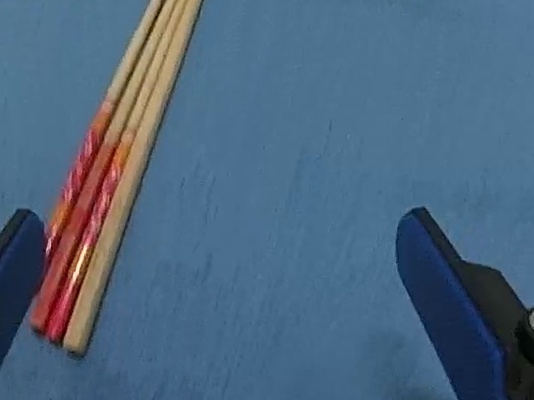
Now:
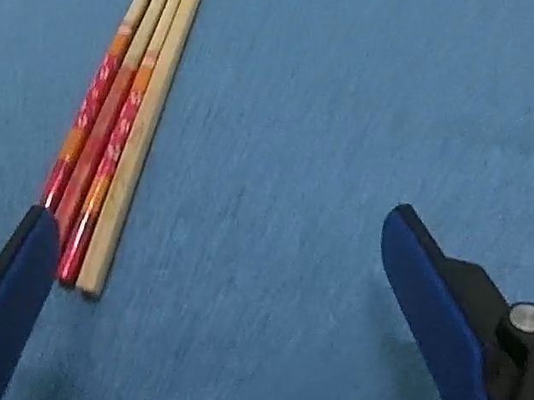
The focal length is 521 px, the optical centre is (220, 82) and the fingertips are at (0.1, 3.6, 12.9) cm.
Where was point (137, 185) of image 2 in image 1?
[118, 253]
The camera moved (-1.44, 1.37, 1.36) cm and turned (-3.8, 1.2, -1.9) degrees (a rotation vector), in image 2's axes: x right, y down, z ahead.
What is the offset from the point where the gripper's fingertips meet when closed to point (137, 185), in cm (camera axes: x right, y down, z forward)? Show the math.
Same point in image 1: (118, 253)
Lens distortion: too large to triangulate
Depth by eye ≈ 15.8 cm
Right of the camera = (x - centre x) · depth / focal length = (137 - 220) · 15.8 / 521 = -2.5 cm
Down from the camera = (y - centre y) · depth / focal length = (185 - 82) · 15.8 / 521 = 3.1 cm
Offset = (right, down, depth) - fingertips = (-2.5, 3.1, 15.8) - (0.1, 3.6, 12.9) = (-2.6, -0.5, 2.9) cm
Between the fingers? no
